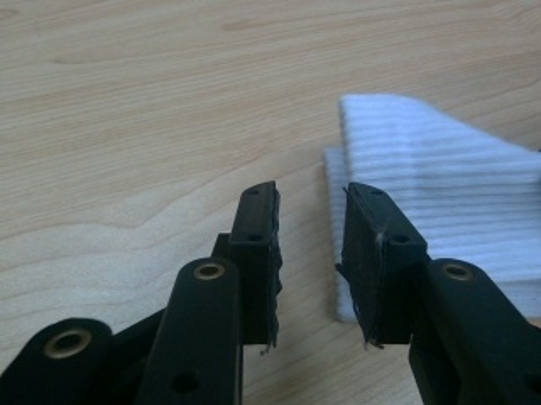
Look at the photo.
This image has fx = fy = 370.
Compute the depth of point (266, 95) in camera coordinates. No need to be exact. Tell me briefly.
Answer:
The depth of point (266, 95) is 183 millimetres.
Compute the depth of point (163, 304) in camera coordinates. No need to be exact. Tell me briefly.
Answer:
The depth of point (163, 304) is 132 millimetres.
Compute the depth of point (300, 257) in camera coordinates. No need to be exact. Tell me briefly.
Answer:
The depth of point (300, 257) is 141 millimetres.
